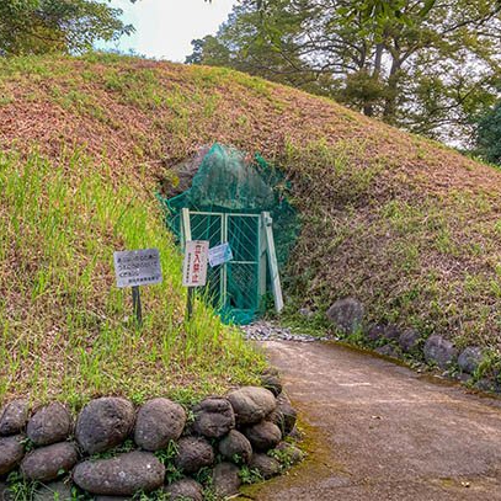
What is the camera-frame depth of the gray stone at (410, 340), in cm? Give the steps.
Edge pixels: (409, 328), (409, 352)
Actual size across the view ≈ 23.3 cm
Apparent size = 352 − 328 = 24 px
Focal length ≈ 520 px
Distance = focal length × actual size ÷ apparent size = 520 × 23.3 ÷ 24 = 504.8 cm
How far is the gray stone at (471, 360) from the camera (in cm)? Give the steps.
Edge pixels: (469, 346), (469, 373)
Actual size across the view ≈ 22.9 cm
Apparent size = 373 − 346 = 27 px
Distance = focal length × actual size ÷ apparent size = 520 × 22.9 ÷ 27 = 441.0 cm
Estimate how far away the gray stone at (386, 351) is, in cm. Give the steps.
Edge pixels: (373, 351), (396, 355)
Actual size across the view ≈ 24.1 cm
Apparent size = √((396 − 373)² + (355 − 351)²) = 23 px
Distance = focal length × actual size ÷ apparent size = 520 × 24.1 ÷ 23 = 544.9 cm
